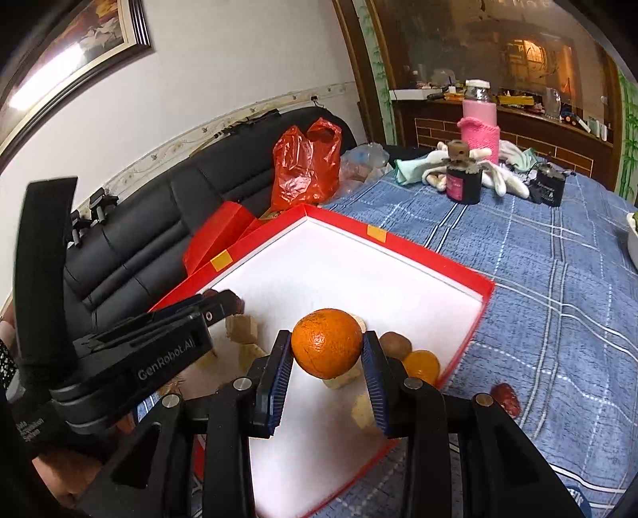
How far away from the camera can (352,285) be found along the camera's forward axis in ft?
0.779

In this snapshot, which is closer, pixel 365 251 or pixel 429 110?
pixel 365 251

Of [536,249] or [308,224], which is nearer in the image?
[536,249]

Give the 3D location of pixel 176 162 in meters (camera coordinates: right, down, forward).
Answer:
(-0.737, -0.549, 0.958)

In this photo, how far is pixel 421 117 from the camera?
1.040 meters

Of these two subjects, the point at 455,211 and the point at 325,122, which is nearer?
the point at 455,211

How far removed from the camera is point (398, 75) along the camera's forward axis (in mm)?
1007

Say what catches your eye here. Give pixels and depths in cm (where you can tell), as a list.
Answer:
- blue checked cloth (558,299)
- brown round fruit (394,346): 15.9 cm
- dark jar (462,179): 28.8 cm
- orange (326,344): 9.8 cm
- pink bottle (478,124): 30.4 cm

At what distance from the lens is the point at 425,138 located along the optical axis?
3.666 feet

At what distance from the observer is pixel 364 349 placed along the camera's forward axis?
10.5 centimetres

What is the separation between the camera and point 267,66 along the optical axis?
1.005 meters

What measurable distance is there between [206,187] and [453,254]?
99.2 centimetres

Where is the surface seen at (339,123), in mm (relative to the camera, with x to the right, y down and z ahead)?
(83, -869, 1229)

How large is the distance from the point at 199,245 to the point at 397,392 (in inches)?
33.91

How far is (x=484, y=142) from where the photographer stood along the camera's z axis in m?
0.320

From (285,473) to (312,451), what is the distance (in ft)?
0.085

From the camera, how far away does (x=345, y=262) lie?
10.33 inches

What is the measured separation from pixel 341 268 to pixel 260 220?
2.129 ft
